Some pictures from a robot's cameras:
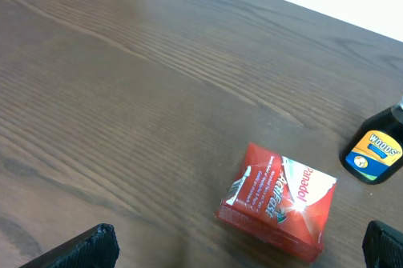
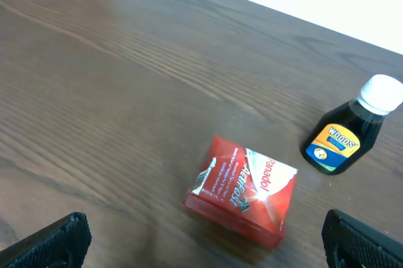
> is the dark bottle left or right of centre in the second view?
right
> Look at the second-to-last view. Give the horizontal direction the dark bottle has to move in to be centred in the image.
left
